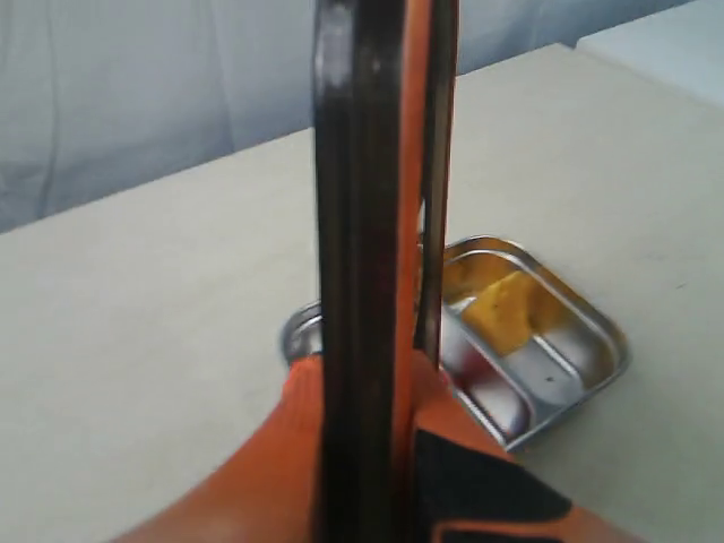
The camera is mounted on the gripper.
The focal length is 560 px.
[request] Give me the direct distance from the surface at (243,256) to the surface at (44,378). Give it in m. Roughly is fine.
[reply] ~0.18 metres
[request] Please tell me whether the surface at (250,513) or the surface at (579,240) is farther from the camera.
[reply] The surface at (579,240)
[request] Is the surface at (243,256) less than 0.2 metres from the camera? Return a boolean.
[reply] False
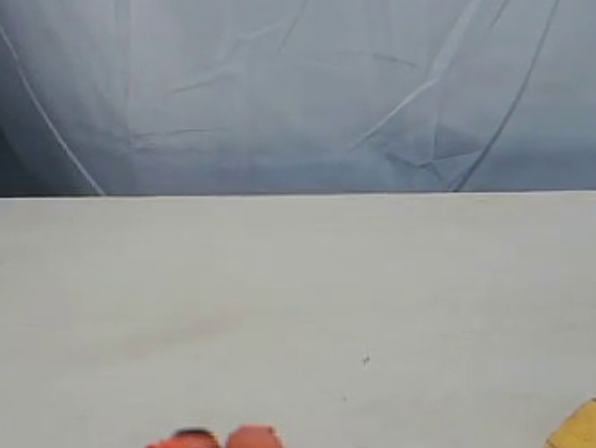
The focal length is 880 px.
[request] Give me the direct distance from the surface at (512,123) to the surface at (404,319). Give it in m. Roughly is fine.
[reply] ~0.27 metres
[request] Please tell me whether the surface at (155,17) or the surface at (404,319) is farther from the camera.
[reply] The surface at (155,17)
[request] Is the surface at (512,123) less than 1 metre from the camera? Return a boolean.
[reply] True
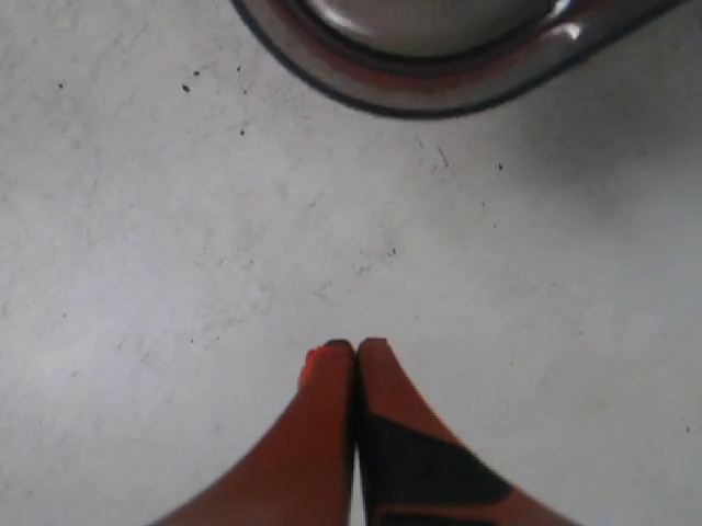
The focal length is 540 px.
[request] Give me the direct distance from the surface at (557,98) to the surface at (180,430). Give it in m. Roughly is fine.
[reply] ~0.18 metres
[request] Please tell me whether the surface at (190,412) or the surface at (557,98) is farther from the camera.
[reply] The surface at (190,412)
[request] Is the surface at (672,79) less than 0.08 metres from the camera? Return a boolean.
[reply] False
